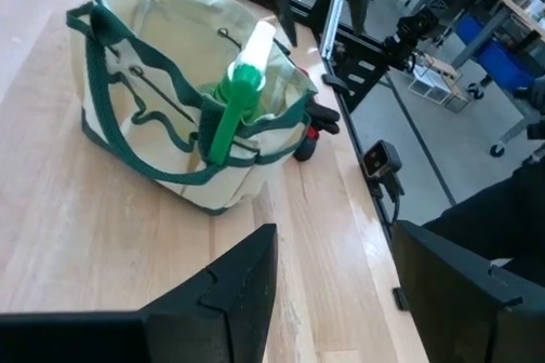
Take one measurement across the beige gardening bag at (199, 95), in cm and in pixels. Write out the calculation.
Physical size ≈ 19.2 cm
Edges: (75, 9), (288, 156)
Size in the image = √((288 − 75)² + (156 − 9)²) = 259 px
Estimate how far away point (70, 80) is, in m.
0.361
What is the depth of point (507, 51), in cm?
367.1
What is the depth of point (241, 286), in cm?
6.7
